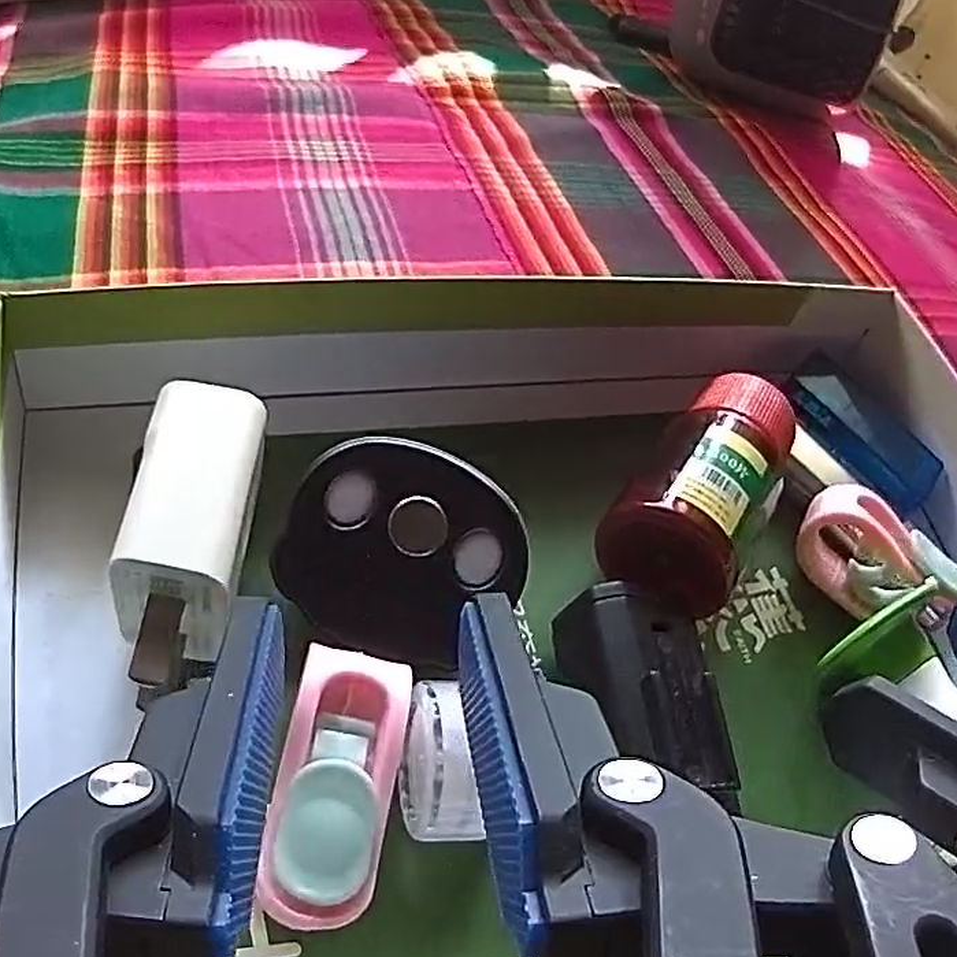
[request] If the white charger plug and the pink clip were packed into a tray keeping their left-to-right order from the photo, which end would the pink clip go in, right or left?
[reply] Right.
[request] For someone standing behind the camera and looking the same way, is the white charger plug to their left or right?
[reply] Left.
